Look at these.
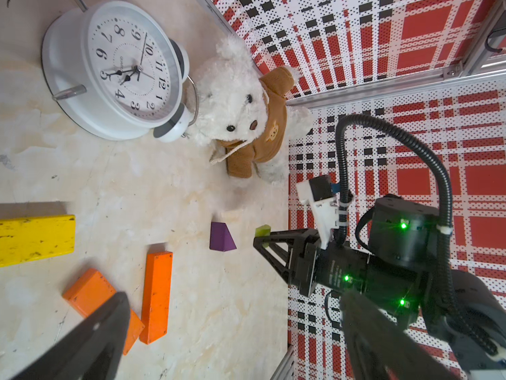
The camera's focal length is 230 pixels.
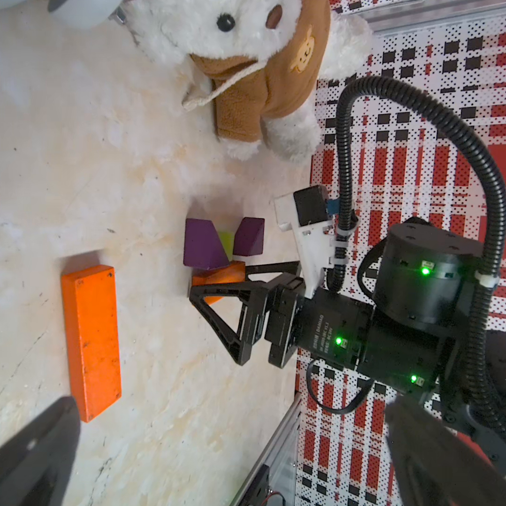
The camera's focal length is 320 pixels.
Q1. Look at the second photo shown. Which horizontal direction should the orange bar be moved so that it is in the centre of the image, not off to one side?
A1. Right.

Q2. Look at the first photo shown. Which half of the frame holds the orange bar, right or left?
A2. Left.

